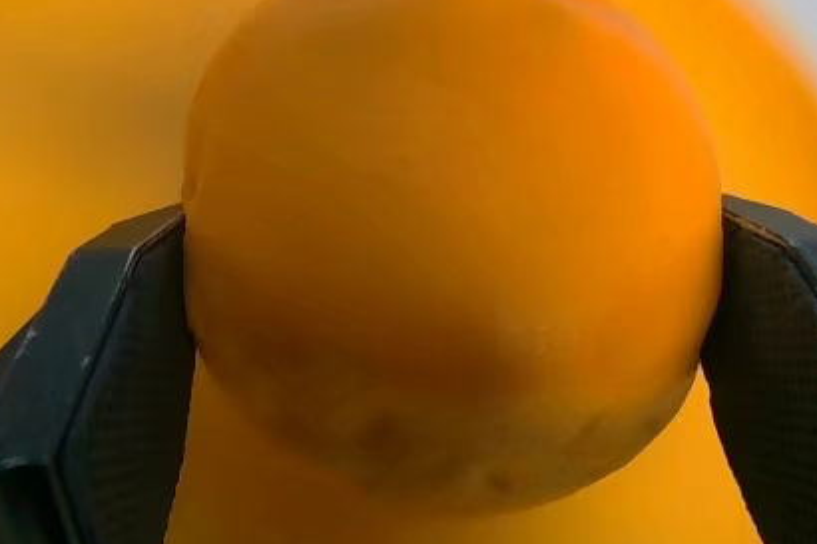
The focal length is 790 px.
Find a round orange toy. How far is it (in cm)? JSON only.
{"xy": [453, 196], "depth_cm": 7.2}
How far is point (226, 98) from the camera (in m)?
0.084
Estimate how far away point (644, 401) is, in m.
0.077
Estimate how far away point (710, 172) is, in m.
0.083
